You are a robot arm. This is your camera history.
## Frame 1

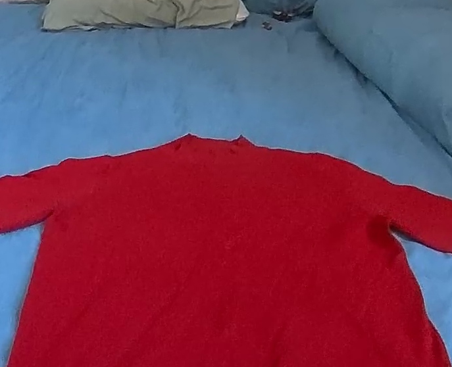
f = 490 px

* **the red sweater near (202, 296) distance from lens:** 496 mm
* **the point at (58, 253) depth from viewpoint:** 538 mm
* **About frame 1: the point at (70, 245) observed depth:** 553 mm
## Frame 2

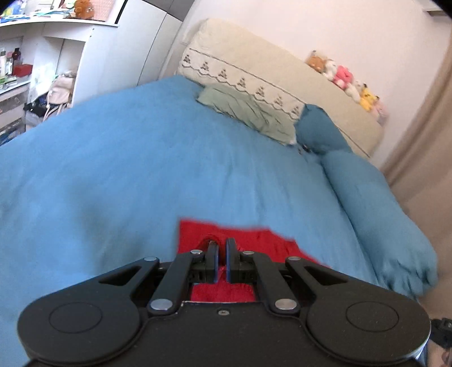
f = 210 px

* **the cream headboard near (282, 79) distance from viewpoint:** 1386 mm
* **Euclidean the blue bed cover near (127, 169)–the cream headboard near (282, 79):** 1416 mm
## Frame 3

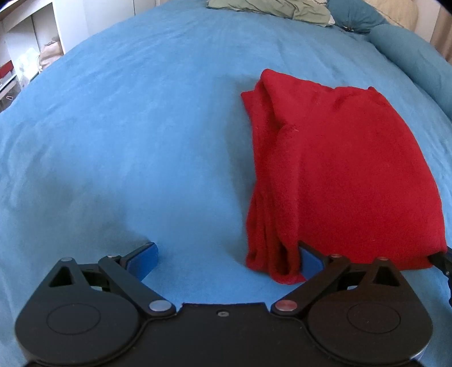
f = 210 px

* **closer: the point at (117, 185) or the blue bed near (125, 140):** the point at (117, 185)
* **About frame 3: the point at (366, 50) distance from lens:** 632 mm
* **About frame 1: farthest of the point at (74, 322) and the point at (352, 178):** the point at (352, 178)
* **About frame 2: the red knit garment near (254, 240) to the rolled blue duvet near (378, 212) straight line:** 617 mm
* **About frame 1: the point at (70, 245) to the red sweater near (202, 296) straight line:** 175 mm
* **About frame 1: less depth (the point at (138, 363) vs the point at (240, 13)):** the point at (138, 363)
